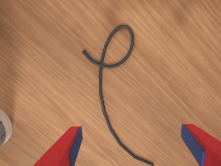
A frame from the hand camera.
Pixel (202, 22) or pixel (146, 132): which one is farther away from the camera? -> pixel (146, 132)
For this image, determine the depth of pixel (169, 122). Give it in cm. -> 23.7
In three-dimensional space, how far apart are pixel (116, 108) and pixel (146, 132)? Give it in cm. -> 6.2
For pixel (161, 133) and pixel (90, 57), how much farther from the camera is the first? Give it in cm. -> 3.2
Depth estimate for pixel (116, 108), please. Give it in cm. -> 23.0
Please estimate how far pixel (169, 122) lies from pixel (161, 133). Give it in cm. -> 2.1
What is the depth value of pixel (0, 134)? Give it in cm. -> 20.9
